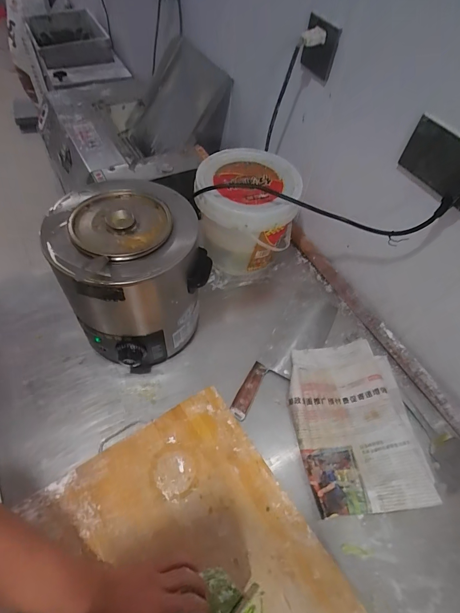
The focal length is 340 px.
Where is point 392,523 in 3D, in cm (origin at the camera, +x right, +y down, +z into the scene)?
(26.7, 35.7, 56.3)

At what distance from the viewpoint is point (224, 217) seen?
695 mm

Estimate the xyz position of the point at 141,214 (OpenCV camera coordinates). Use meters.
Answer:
(-0.143, -0.148, 0.551)

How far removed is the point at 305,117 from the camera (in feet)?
2.55

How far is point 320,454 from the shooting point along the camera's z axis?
0.60 meters

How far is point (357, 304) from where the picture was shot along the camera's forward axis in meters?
0.79

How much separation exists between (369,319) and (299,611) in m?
0.54

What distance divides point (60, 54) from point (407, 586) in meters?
2.20

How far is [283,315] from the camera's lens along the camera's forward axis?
0.78 meters

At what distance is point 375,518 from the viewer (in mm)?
568

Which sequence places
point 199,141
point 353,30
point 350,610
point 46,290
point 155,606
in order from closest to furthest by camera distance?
point 155,606, point 350,610, point 353,30, point 46,290, point 199,141

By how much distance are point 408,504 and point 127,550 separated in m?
0.43

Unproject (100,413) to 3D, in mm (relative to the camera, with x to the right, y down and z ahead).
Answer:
(-238, 197, 633)

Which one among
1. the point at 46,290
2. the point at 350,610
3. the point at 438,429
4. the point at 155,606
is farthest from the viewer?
the point at 46,290

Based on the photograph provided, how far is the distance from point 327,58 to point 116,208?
1.587 ft

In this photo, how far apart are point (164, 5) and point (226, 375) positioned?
43.57 inches

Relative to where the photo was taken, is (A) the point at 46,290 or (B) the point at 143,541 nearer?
(B) the point at 143,541

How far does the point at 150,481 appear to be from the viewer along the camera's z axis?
548 millimetres

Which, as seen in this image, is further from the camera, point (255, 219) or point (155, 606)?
point (255, 219)

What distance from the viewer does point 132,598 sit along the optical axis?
0.43m

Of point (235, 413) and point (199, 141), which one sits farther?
point (199, 141)

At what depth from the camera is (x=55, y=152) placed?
108.0cm

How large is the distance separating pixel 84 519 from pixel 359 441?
0.47 m
